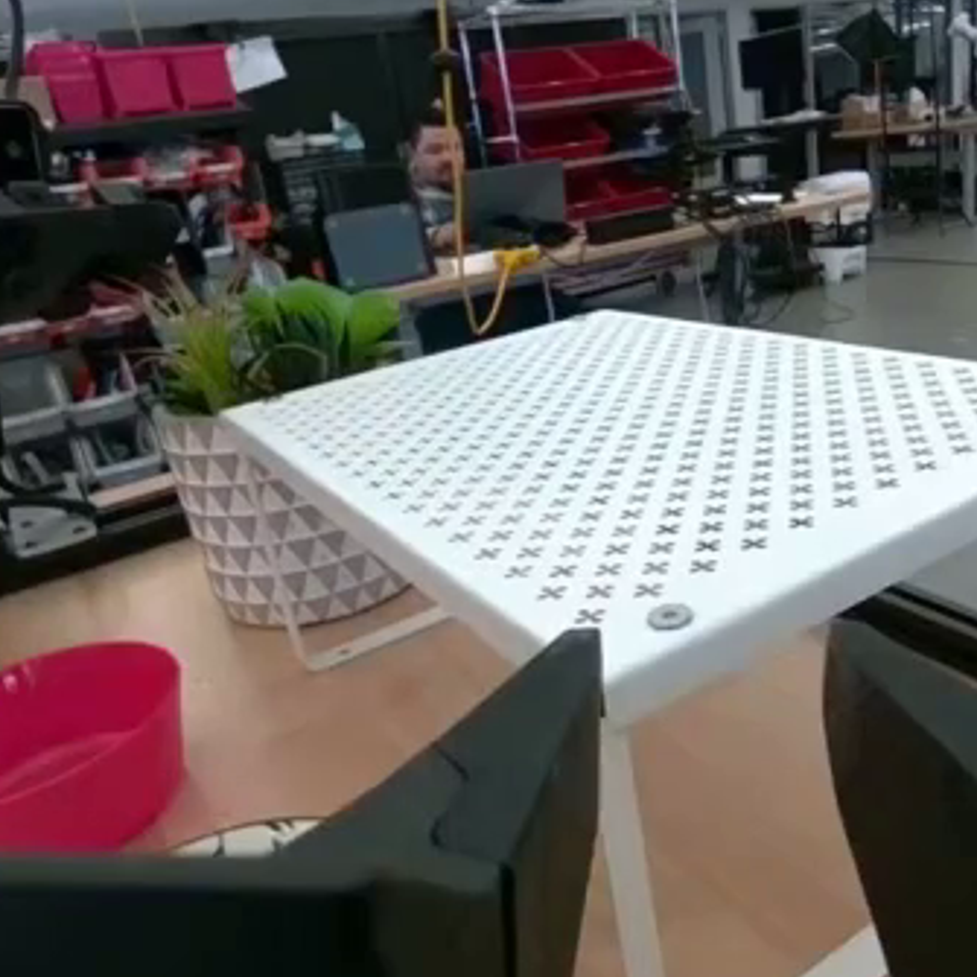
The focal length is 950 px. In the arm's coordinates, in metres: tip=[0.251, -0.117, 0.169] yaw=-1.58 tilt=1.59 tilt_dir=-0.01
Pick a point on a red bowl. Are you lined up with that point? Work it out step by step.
Red bowl: at (80, 724)
Spot straight below the gripper: (739, 916)
Offset right in the image ≈ -0.278 m
Offset up in the image ≈ 0.271 m
Image right, in the arm's axes = (cos(yaw), sin(yaw)) = (cos(-1.58), sin(-1.58)) = (-0.009, -1.000)
Image up, in the arm's axes = (-sin(yaw), cos(yaw)) = (1.000, -0.009)
Move = offset right · image right + offset up · image up = -0.278 · (-0.009, -1.000) + 0.271 · (1.000, -0.009) = (0.274, 0.276) m
New position = tip + move = (0.251, -0.117) + (0.274, 0.276) = (0.525, 0.159) m
Distance to move = √(0.274² + 0.276²) = 0.389 m
Lined up (within 0.02 m)? 0.389 ≥ 0.02, so no
